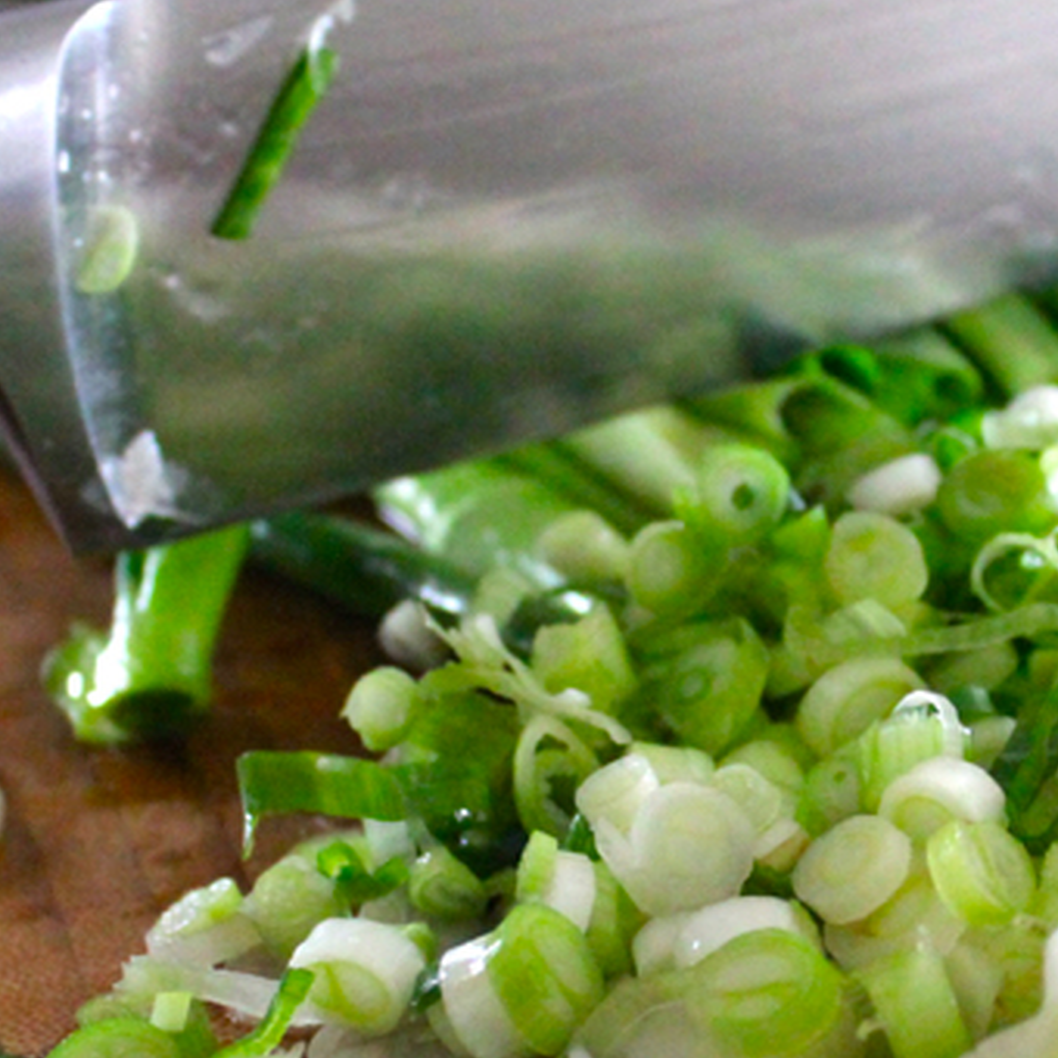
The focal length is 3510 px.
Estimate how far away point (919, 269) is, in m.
0.329
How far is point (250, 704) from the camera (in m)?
0.309
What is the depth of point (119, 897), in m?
0.285
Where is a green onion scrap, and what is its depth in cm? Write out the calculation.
Location: (281, 129)
Edge pixels: (225, 238), (343, 1)
Size in the image = sqrt((343 - 225)^2 + (238 - 1)^2) = 265 px
True size ≈ 2.2 cm
Distance = focal length * true size / size in the image = 3510 * 2.2 / 265 = 29.1 cm
